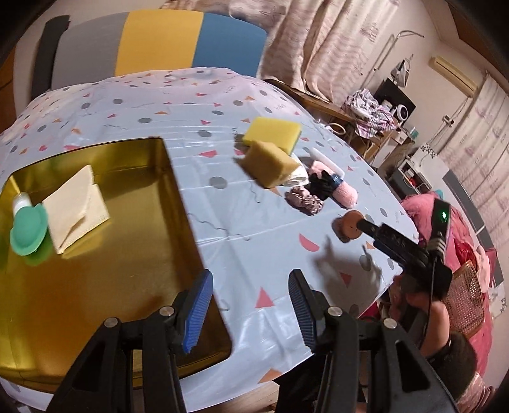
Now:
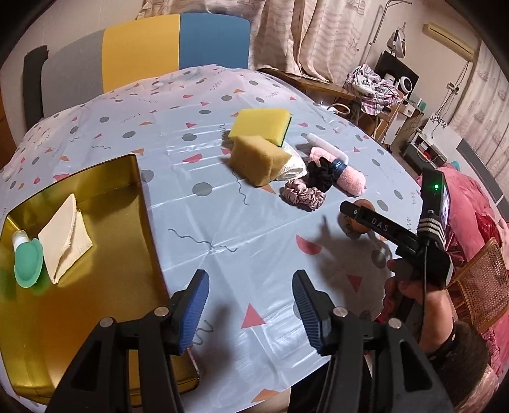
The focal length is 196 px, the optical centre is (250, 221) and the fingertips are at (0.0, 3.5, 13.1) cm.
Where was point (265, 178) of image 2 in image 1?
[275, 181]
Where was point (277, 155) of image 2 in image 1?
[289, 162]
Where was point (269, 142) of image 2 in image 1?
[281, 150]
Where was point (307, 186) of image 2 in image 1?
[309, 193]
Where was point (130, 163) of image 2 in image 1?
[154, 146]
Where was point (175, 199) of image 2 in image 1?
[194, 187]
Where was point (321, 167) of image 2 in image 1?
[322, 179]
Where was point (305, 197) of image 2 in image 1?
[308, 202]
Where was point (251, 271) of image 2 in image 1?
[262, 258]
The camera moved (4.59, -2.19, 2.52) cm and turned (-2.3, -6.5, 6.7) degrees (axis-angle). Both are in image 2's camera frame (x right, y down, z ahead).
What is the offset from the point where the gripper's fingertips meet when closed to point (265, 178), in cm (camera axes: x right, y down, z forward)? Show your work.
Same point in image 1: (275, 181)
Lens distortion: small
Corrected for the turn = (275, 181) rotated by (2.3, 6.5, -6.7) degrees = (293, 168)
Parallax in x = 293 - 265 = 28 px
Pixels from centre = 293 - 250 = 43 px
Depth = (focal length · move right - pixels from centre · move ahead) / parallax = (196 · 4.59 - 43 · 2.52) / 28 = (899.64 - 108.36) / 28 = 791.28 / 28 = 28.3 cm
Right of the camera ≈ 2.2 cm
Down from the camera ≈ -6.4 cm
From the fingertips = (right, down, depth) - fingertips = (2.2, -6.4, 28.3) - (0.0, 3.5, 13.1) = (2.2, -9.9, 15.2) cm
Is that point where the fingertips would close? no
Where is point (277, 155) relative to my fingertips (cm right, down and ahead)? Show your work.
Same point in image 1: (289, 162)
Lens distortion: small
Corrected for the turn = (289, 162) rotated by (2.3, 6.5, -6.7) degrees = (305, 146)
Parallax in x = 305 - 277 = 28 px
Pixels from centre = 305 - 250 = 55 px
Depth = (focal length · move right - pixels from centre · move ahead) / parallax = (196 · 4.59 - 55 · 2.52) / 28 = (899.64 - 138.6) / 28 = 761.04 / 28 = 27.2 cm
Right of the camera ≈ 4.0 cm
Down from the camera ≈ -9.7 cm
From the fingertips = (right, down, depth) - fingertips = (4.0, -9.7, 27.2) - (0.0, 3.5, 13.1) = (4.0, -13.2, 14.1) cm
Is that point where the fingertips would close? no
